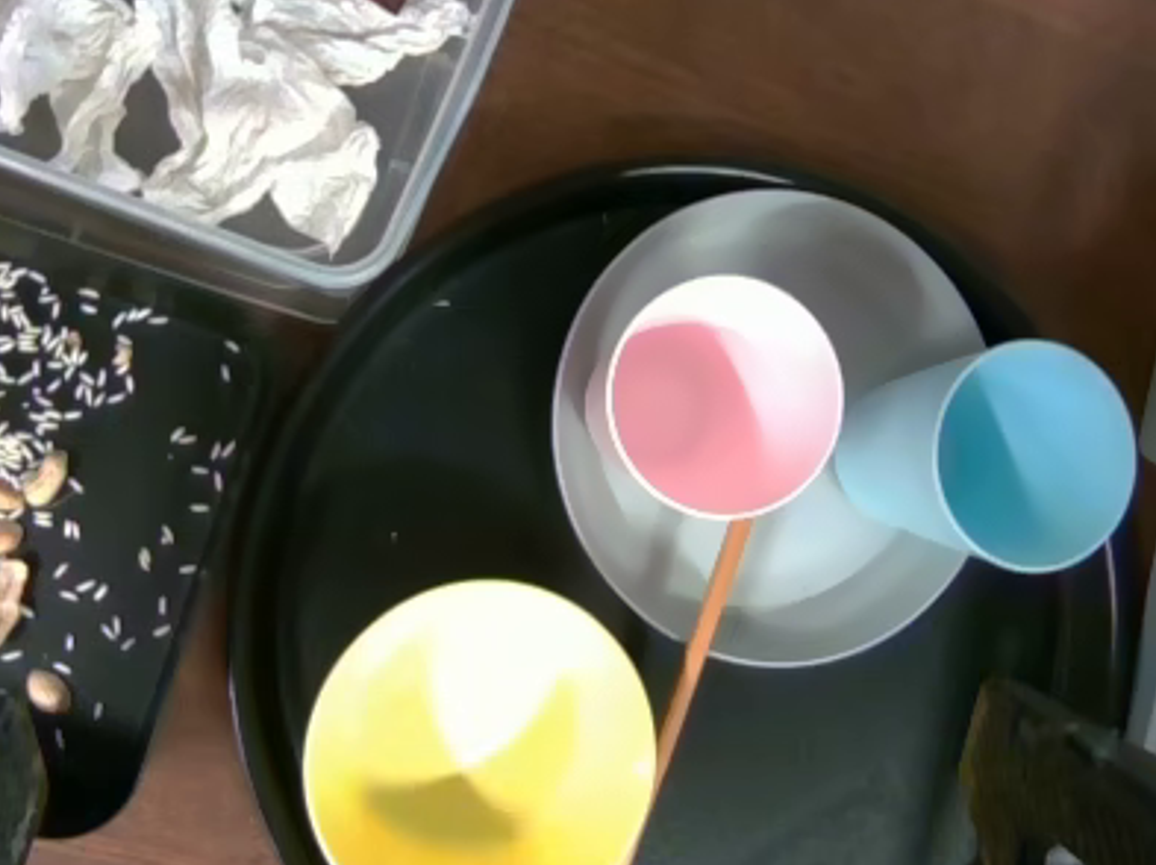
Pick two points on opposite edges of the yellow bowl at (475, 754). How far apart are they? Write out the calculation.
Actual size ≈ 12.2 cm
Edges: (304, 753), (654, 753)
Apparent size = 654 − 304 = 350 px
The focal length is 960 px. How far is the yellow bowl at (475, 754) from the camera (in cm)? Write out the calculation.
Distance from the camera = focal length × actual size / apparent size = 960 × 12.2 / 350 = 33.5 cm
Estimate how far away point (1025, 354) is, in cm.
31.9
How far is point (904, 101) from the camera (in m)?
0.418
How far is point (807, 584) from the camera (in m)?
0.389
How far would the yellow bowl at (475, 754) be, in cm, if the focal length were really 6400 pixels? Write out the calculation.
Distance from the camera = focal length × actual size / apparent size = 6400 × 12.2 / 350 = 223.1 cm
